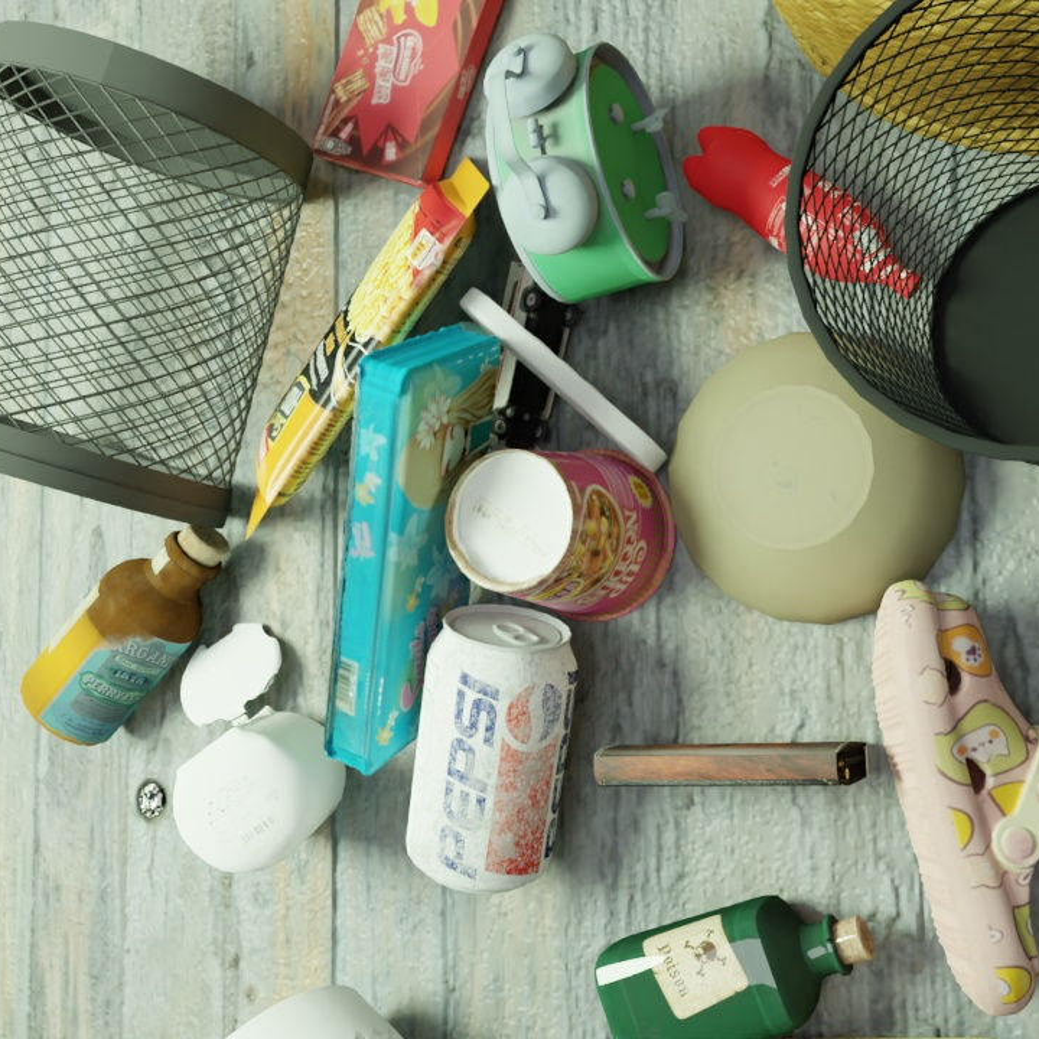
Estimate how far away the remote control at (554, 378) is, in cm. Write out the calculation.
Opposite edges: (465, 294), (662, 465)
Real span across the view ≈ 13.7 cm
Span in the image = √((662 − 465)² + (465 − 294)²) = 261 px
Focal length ≈ 1320 px
Distance from the camera = focal length × real span / span in the image = 1320 × 13.7 / 261 = 69.3 cm
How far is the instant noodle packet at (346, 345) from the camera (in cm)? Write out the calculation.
Opposite edges: (483, 172), (245, 530)
Real span across the view ≈ 23.9 cm
Span in the image = √((483 − 245)² + (530 − 172)²) = 430 px
Distance from the camera = focal length × real span / span in the image = 1320 × 23.9 / 430 = 73.4 cm
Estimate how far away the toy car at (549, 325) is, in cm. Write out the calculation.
Opposite edges: (520, 262), (509, 447)
Real span across the view ≈ 10.4 cm
Span in the image = √((520 − 509)² + (447 − 262)²) = 185 px
Distance from the camera = focal length × real span / span in the image = 1320 × 10.4 / 185 = 74.2 cm
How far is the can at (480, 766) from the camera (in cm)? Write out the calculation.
Opposite edges: (509, 604), (471, 892)
Real span across the view ≈ 15.2 cm
Span in the image = √((509 − 471)² + (892 − 604)²) = 290 px
Distance from the camera = focal length × real span / span in the image = 1320 × 15.2 / 290 = 69.2 cm
